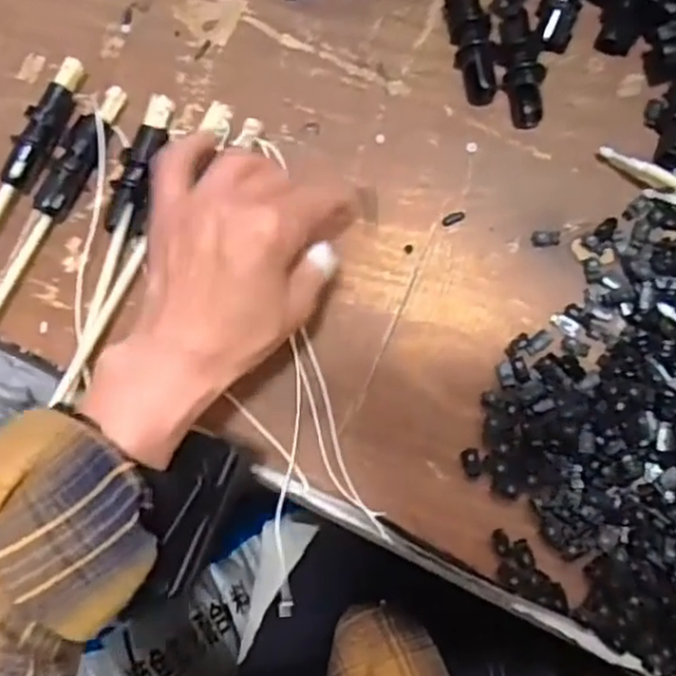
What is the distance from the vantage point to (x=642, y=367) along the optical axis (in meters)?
0.375

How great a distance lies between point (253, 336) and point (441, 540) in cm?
16.0

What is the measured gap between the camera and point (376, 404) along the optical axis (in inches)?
16.12

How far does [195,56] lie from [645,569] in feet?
1.294

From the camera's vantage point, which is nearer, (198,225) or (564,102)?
(198,225)

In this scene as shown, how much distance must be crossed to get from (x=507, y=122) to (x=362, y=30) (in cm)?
10.8

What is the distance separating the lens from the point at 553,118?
1.363 ft

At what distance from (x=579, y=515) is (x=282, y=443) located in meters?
0.166

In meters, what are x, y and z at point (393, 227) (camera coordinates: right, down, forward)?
(0.033, -0.065, 0.424)

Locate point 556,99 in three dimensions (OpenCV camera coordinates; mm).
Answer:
(128, -139, 417)

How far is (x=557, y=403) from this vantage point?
0.385 m

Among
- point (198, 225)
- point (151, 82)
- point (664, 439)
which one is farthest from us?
point (151, 82)

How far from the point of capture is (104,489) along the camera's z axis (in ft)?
0.944

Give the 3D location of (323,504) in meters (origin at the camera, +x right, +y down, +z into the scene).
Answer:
(-0.008, 0.091, 0.398)

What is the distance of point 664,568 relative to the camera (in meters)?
0.357

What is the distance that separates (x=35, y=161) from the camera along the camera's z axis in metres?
0.449

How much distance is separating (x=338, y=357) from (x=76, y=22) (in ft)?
0.901

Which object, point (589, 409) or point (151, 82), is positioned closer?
point (589, 409)

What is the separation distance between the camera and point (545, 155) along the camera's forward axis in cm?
41.4

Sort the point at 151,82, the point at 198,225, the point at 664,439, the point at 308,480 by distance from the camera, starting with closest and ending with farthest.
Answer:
the point at 198,225, the point at 664,439, the point at 308,480, the point at 151,82

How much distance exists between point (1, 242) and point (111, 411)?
0.214m

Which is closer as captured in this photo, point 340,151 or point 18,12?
point 340,151

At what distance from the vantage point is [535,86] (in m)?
0.406
